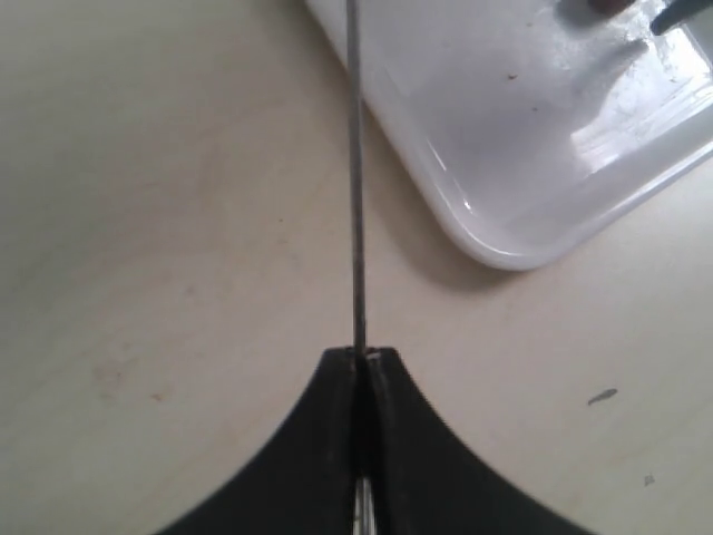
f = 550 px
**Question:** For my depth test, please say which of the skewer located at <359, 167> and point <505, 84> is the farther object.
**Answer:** Point <505, 84>.

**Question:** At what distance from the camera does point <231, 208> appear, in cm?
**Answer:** Approximately 17.6 cm.

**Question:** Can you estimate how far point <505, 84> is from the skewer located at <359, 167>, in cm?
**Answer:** Approximately 7.6 cm.

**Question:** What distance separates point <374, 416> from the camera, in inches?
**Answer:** Approximately 3.5 in.

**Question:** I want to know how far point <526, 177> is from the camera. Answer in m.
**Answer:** Approximately 0.214 m.

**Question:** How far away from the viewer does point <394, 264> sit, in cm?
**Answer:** Approximately 18.9 cm.

